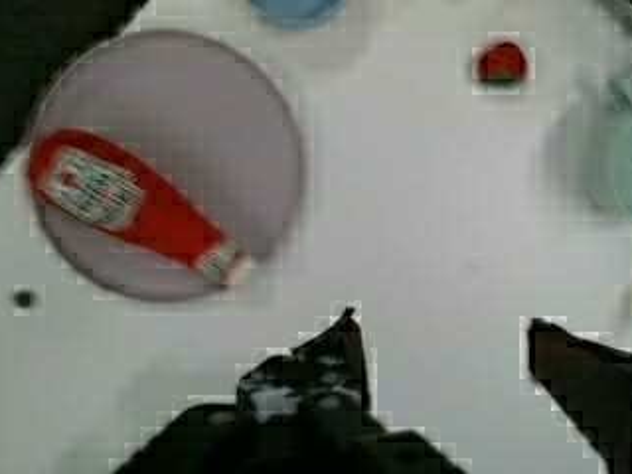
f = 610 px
> What's the depth of the spot at pixel (508, 182) in this frame in cm? Just the number.
56.8
> Measure the straight-line distance from the spot at pixel (605, 293) to the spot at pixel (228, 324). [cm] Just the number.
35.4
> Estimate how far from the lens the spot at pixel (4, 315) is. [cm] Just the number.
56.0
> 90 cm: is the spot at pixel (228, 324) farther than that from the camera? (yes/no)
No.
> How far is the spot at pixel (605, 293) from where the picture was taken in cm? Just the number.
56.9
> Is the spot at pixel (318, 269) more than 34 cm from where the picture was taken? (yes/no)
Yes.
